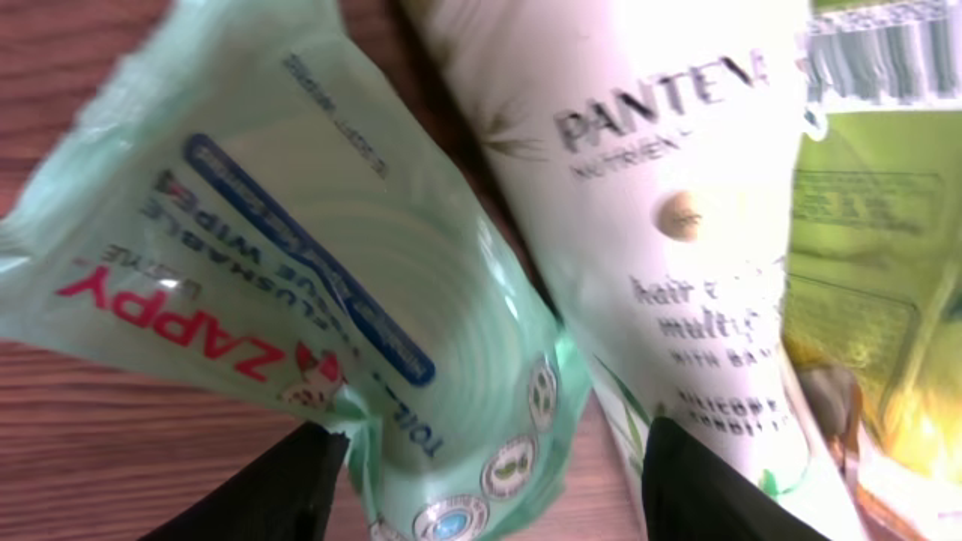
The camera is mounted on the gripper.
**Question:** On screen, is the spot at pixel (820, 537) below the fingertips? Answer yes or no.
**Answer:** yes

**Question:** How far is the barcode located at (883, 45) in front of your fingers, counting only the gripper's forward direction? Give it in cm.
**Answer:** 1.1

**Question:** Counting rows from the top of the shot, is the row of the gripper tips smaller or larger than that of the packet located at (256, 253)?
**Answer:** larger

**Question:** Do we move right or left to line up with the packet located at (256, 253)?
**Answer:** left

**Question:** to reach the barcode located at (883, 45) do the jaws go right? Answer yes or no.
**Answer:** yes

